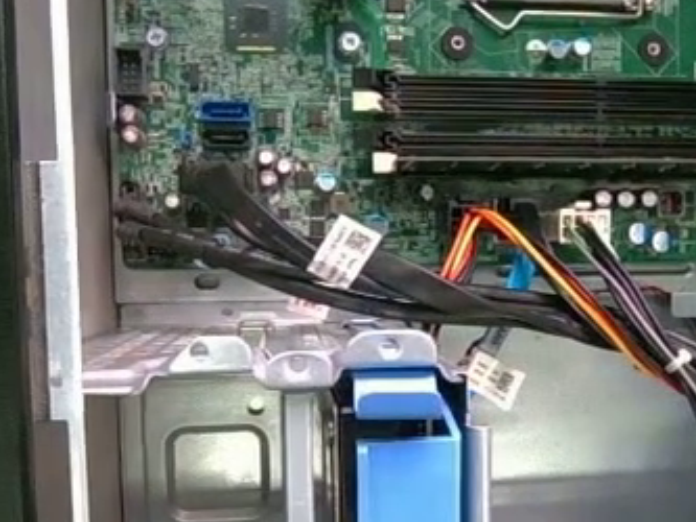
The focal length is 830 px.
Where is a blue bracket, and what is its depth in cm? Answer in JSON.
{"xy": [406, 520], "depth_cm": 16.3}
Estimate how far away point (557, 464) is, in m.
0.335
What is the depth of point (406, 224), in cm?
30.0
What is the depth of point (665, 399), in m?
0.341
